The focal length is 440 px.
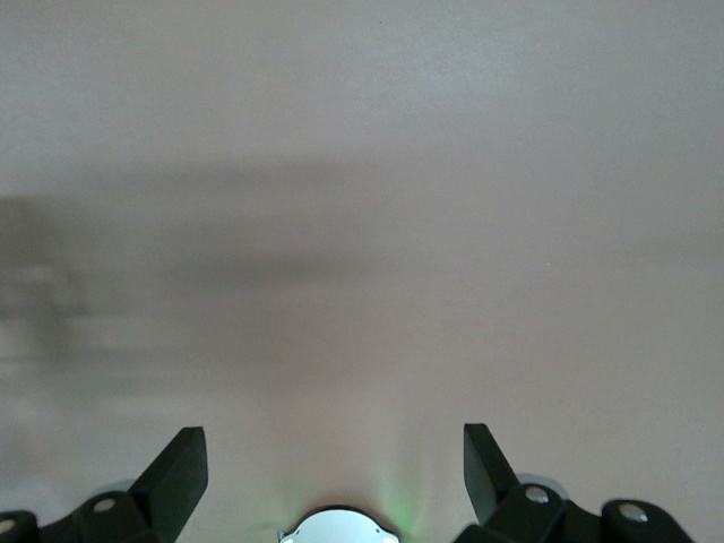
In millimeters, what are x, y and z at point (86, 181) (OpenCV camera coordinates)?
(-321, -106, 500)

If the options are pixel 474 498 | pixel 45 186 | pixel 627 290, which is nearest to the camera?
pixel 474 498

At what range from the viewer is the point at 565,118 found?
476mm

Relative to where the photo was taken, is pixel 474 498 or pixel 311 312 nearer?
pixel 474 498

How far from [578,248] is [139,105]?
52.9cm

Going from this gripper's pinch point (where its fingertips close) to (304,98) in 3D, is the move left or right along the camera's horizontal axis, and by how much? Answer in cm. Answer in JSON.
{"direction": "left", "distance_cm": 5.4}

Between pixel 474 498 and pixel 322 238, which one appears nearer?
pixel 474 498

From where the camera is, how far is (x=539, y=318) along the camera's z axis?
561mm

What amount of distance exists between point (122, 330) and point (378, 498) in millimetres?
444

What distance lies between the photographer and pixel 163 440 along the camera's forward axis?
63.2cm

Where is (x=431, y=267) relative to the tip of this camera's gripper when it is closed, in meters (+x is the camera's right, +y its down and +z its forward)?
(0.092, -0.067, 0.373)

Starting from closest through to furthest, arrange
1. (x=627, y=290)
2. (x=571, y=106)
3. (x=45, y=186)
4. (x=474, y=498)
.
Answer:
(x=474, y=498), (x=571, y=106), (x=45, y=186), (x=627, y=290)

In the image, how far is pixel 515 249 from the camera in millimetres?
528

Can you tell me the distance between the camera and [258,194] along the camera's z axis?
505 mm

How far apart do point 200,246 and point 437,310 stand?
302 mm

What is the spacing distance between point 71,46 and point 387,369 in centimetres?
51.4

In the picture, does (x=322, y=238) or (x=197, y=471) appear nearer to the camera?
(x=197, y=471)

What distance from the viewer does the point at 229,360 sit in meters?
0.584

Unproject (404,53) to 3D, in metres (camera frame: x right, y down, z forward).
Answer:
(0.041, -0.229, 0.453)

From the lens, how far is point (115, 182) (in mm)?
501

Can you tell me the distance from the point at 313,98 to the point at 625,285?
0.438 meters

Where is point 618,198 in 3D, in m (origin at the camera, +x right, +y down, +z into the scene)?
(0.295, -0.087, 0.506)

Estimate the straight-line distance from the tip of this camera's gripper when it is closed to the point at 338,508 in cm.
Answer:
59.7

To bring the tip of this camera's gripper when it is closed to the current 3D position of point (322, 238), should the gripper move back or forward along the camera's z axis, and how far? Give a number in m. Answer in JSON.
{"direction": "forward", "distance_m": 0.360}

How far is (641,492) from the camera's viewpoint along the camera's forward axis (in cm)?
66.4

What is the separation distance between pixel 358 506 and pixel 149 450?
324mm

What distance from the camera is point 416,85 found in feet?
1.523
